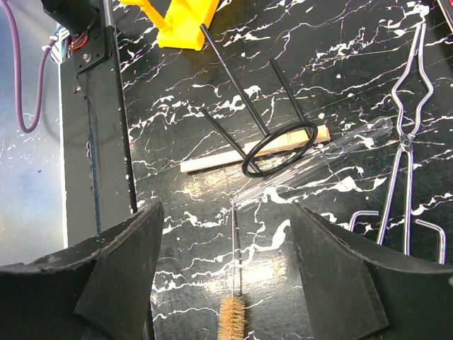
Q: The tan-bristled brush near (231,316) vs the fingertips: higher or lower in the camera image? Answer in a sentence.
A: The tan-bristled brush near (231,316) is lower in the camera image.
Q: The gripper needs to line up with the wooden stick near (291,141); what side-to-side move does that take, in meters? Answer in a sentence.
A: The side offset from the fingertips to the wooden stick near (291,141) works out to 0.068 m to the right.
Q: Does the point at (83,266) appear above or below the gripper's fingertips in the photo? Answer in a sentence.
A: In the photo, the point at (83,266) is below the gripper's fingertips.
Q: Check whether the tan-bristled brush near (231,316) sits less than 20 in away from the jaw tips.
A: Yes
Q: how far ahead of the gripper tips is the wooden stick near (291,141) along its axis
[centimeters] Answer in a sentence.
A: Looking down the gripper's axis, the fingertips are behind the wooden stick near (291,141) by 13.1 cm.
